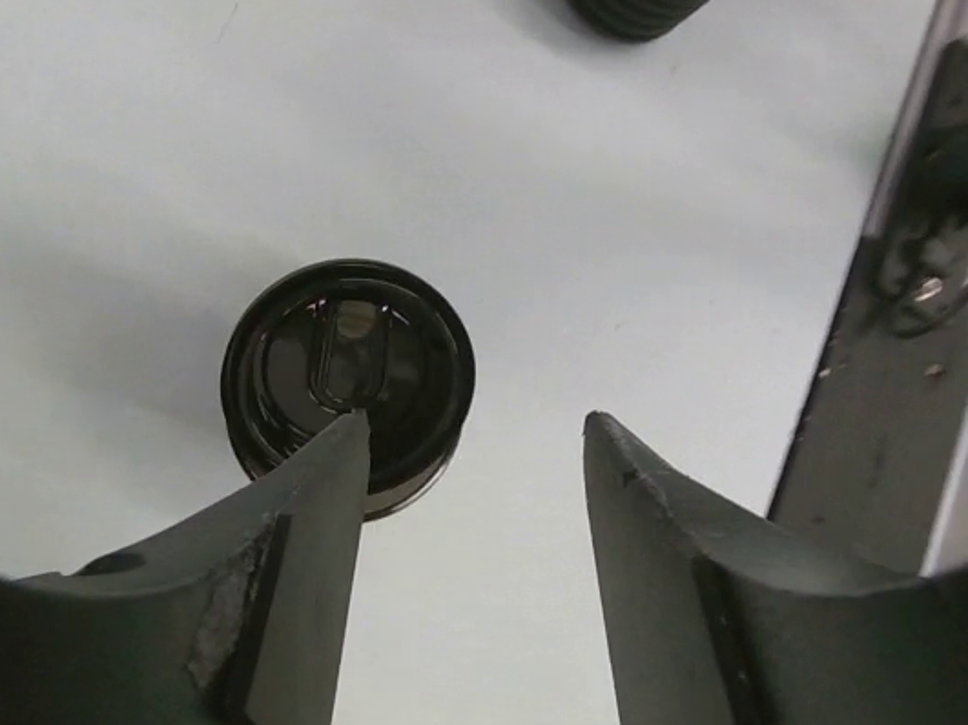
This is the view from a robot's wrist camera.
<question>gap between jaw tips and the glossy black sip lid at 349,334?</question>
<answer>The glossy black sip lid at 349,334 is 12.6 cm away.</answer>
